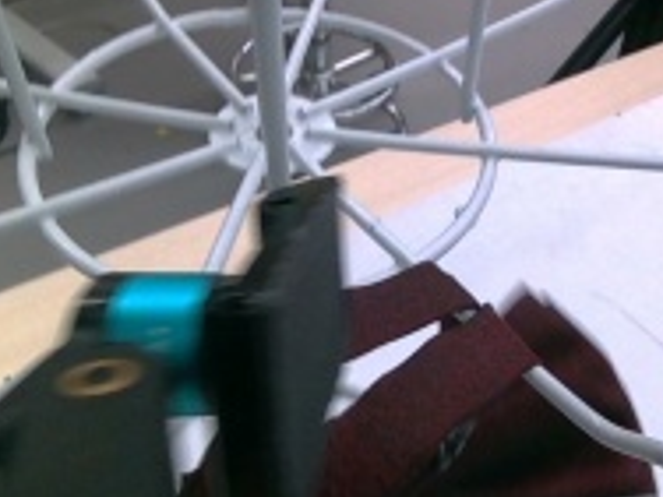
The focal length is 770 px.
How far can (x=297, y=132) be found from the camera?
0.17 meters

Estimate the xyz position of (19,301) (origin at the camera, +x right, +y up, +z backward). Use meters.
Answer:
(-0.160, -0.027, -0.432)

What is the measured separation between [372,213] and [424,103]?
1.10 meters

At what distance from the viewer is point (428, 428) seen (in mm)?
124

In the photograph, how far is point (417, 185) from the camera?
1.534 feet

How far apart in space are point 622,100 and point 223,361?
0.54 m

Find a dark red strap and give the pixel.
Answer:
[481, 396]

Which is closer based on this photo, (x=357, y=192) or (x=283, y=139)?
(x=283, y=139)

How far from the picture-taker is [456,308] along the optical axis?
139mm

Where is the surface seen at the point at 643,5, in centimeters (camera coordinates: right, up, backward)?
(60.4, 47.2, -138.8)

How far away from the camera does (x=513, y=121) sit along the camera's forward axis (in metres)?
0.54

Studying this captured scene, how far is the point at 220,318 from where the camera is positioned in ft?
0.25

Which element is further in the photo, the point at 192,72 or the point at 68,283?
the point at 192,72

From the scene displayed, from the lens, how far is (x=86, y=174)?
1.49 meters

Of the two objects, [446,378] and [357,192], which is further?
[357,192]

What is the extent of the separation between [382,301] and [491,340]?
0.88 inches

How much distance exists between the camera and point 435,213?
0.45m

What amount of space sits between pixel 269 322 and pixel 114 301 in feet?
0.06
